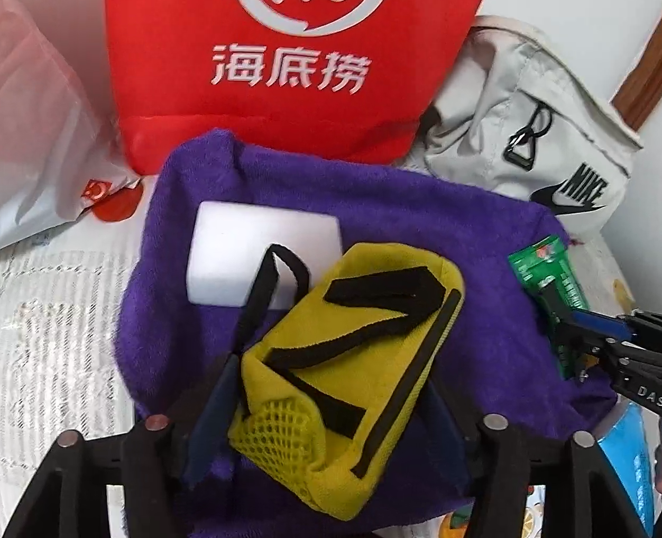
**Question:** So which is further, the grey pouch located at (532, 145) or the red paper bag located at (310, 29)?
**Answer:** The grey pouch.

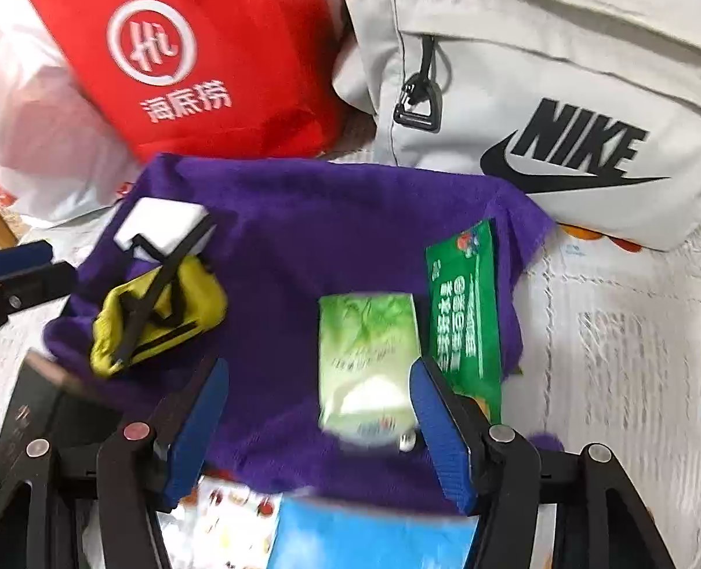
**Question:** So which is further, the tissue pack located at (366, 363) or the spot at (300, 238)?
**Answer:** The spot at (300, 238).

